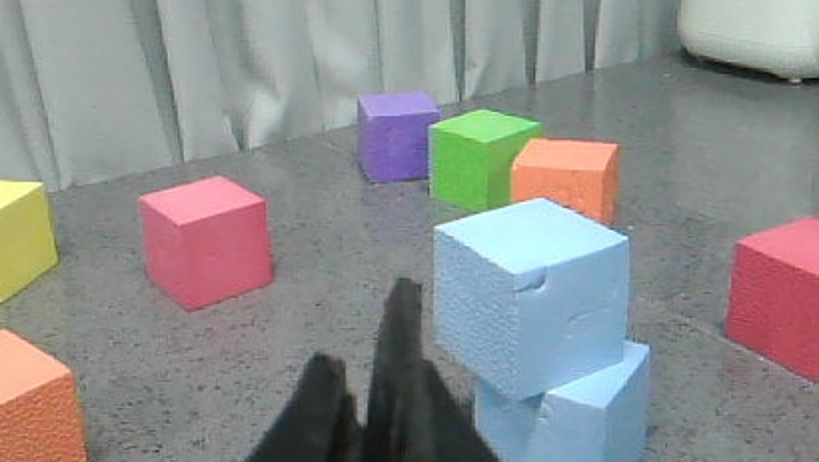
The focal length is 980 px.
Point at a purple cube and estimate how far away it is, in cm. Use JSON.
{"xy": [394, 121], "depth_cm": 79.6}
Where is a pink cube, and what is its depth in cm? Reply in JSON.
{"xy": [208, 255], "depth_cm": 61.0}
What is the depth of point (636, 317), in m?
0.589
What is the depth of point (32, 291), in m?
0.654
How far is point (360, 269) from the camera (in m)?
0.665
